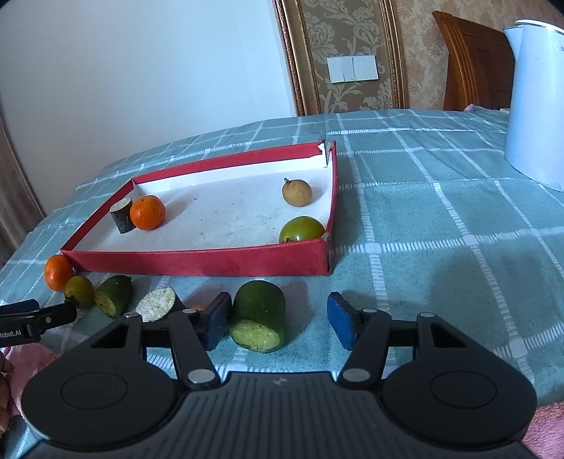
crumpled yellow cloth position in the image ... Can't see any crumpled yellow cloth
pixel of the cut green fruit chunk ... column 258, row 320
